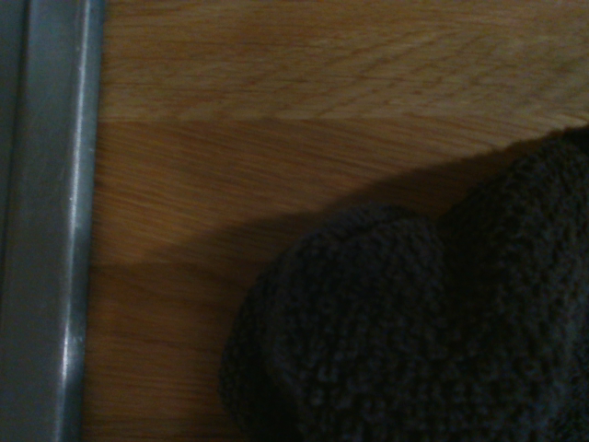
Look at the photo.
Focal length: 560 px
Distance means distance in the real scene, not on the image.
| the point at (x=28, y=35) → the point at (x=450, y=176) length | 14.7 centimetres |
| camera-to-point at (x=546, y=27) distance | 19.2 centimetres |
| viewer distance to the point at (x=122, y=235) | 18.2 centimetres |
